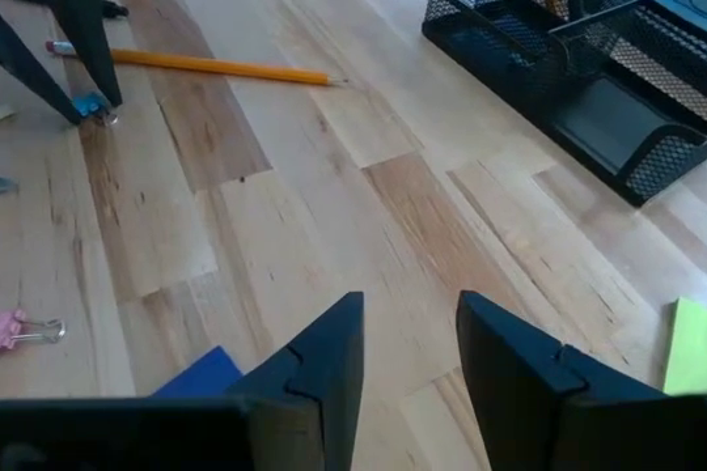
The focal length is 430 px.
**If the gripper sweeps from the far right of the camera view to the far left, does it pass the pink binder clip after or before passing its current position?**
After

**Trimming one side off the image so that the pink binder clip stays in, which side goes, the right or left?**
Right

